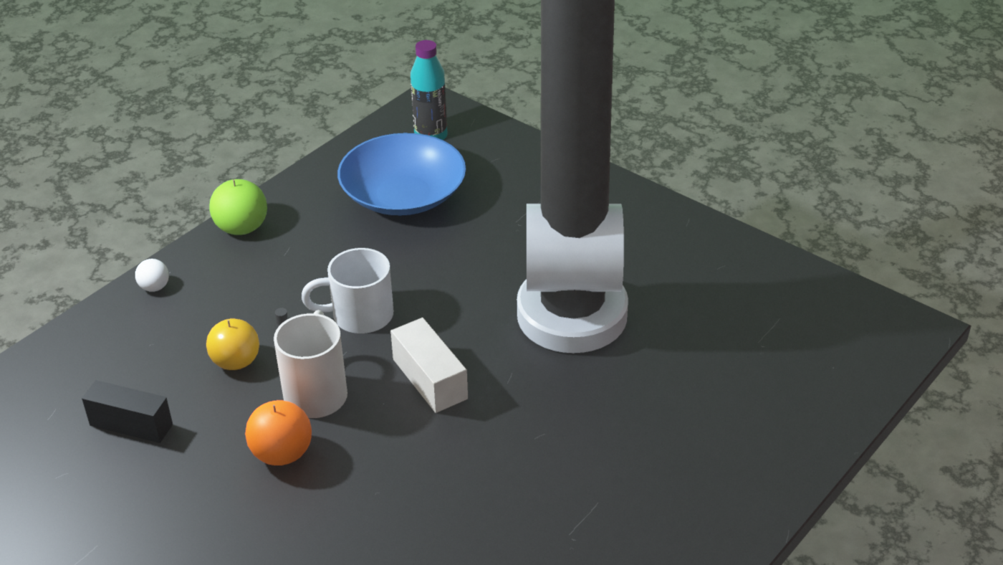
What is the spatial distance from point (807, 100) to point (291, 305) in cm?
193.1

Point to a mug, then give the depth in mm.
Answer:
(357, 301), 1769 mm

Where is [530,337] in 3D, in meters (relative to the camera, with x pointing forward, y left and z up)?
(1.783, -0.037, -0.069)

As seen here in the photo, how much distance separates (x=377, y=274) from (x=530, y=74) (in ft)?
5.850

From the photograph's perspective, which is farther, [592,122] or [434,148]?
[434,148]

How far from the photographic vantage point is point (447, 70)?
354.5cm

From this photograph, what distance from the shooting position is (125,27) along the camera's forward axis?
12.221ft

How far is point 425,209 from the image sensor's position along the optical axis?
194.6 centimetres

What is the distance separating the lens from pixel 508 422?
168.3 cm

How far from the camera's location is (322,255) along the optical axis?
6.307 feet

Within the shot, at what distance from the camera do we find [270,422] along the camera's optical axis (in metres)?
1.596

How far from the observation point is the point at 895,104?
3403 mm

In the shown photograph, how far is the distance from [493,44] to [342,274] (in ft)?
6.284

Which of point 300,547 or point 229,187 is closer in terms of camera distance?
point 300,547

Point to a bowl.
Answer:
(401, 173)

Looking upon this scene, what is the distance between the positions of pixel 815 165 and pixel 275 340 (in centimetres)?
188.1

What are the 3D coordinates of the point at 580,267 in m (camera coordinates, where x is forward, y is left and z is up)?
(1.699, -0.095, 0.019)

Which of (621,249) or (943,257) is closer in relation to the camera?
(621,249)

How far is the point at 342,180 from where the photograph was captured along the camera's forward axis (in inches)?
78.26
